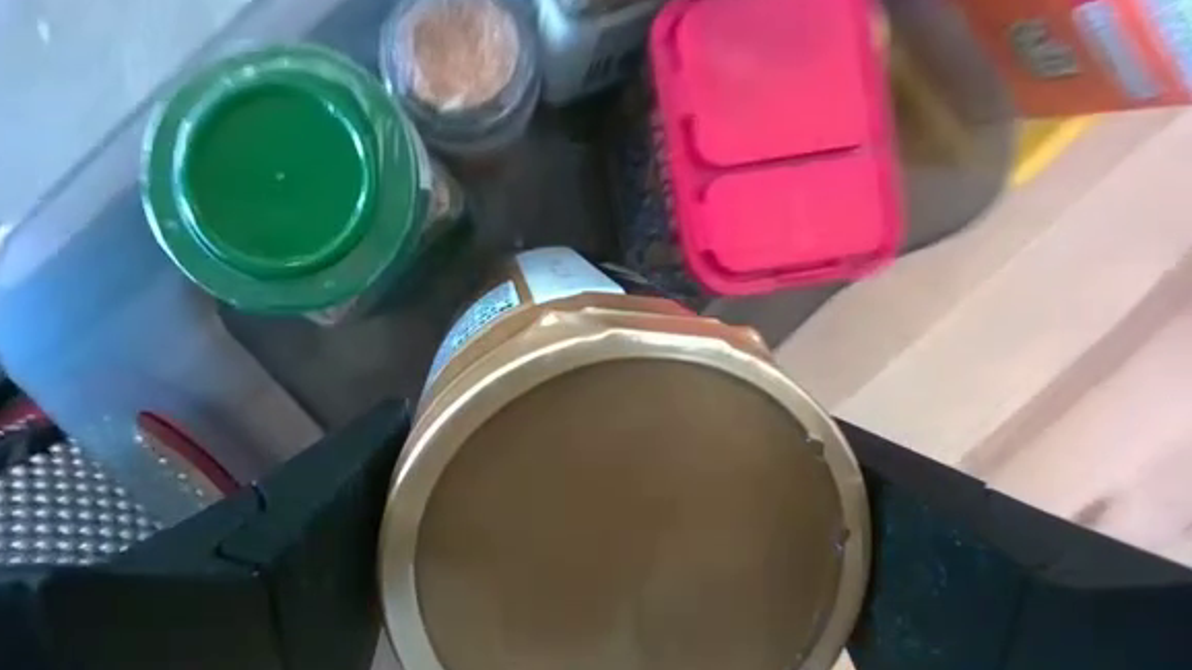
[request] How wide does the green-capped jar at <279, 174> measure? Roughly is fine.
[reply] To grasp the green-capped jar at <279, 174>, the gripper must open about 0.05 meters.
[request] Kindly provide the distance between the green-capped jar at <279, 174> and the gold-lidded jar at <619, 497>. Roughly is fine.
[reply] The distance from the green-capped jar at <279, 174> to the gold-lidded jar at <619, 497> is 0.08 meters.
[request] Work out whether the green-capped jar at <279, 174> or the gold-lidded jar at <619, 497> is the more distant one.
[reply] Seen from the camera, of the green-capped jar at <279, 174> and the gold-lidded jar at <619, 497> the further one is the green-capped jar.
